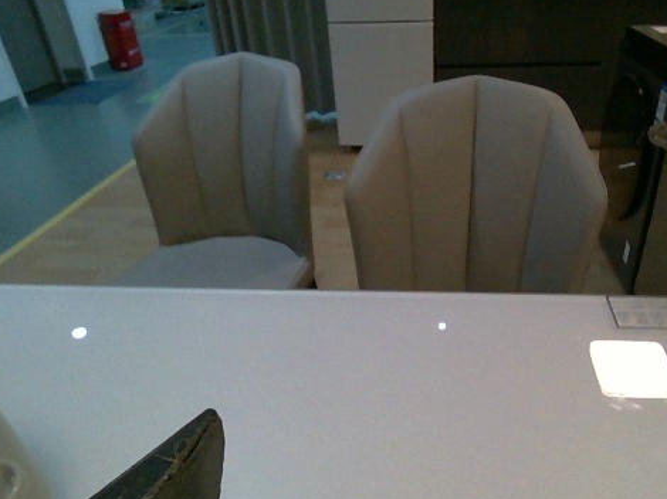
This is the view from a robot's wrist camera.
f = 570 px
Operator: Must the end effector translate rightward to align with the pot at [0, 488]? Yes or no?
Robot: No.
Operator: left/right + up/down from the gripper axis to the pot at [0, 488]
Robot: Left 0.289 m, down 0.230 m.
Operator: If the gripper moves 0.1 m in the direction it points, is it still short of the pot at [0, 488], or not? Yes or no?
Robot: Yes.
